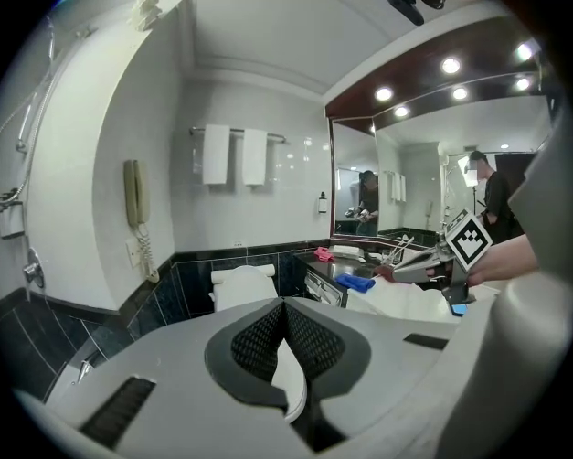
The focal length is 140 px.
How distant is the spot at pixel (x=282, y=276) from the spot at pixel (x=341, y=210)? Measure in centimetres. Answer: 71.9 centimetres
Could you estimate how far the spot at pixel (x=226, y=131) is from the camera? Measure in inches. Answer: It's about 25.8 inches away.
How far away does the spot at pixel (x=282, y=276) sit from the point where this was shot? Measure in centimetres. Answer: It's roughly 103.3 centimetres from the lens.
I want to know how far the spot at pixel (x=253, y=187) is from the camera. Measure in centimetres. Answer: That's 85.2 centimetres.
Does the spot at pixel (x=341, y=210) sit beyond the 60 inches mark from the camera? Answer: nope
